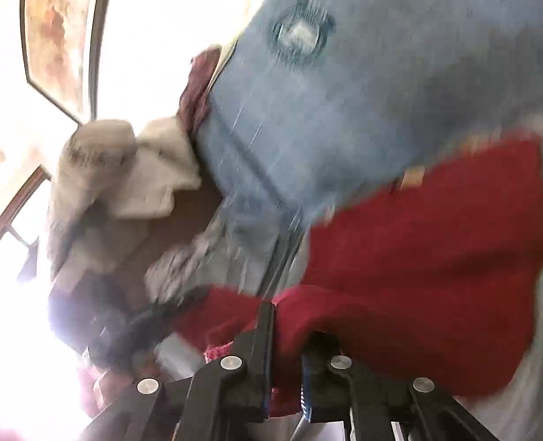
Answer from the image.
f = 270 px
The distance between the camera and the spot at pixel [278, 70] comes out to 50.1 cm.
In this image, the depth of the spot at pixel [384, 77] is roughly 37.6 cm.
Seen from the camera, the spot at pixel [102, 30] lies at a depth of 80.7 cm.
Along the camera's viewing axis, the spot at pixel [163, 191] is 75.0 cm out.
From the lens, the spot at pixel [225, 139] is about 70.5 cm away.
